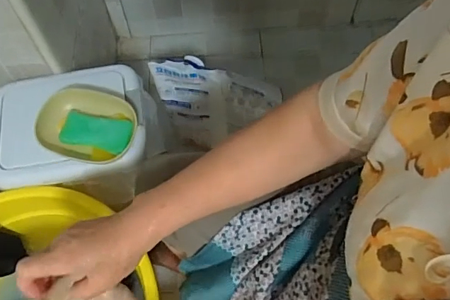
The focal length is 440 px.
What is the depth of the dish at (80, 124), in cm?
66.0
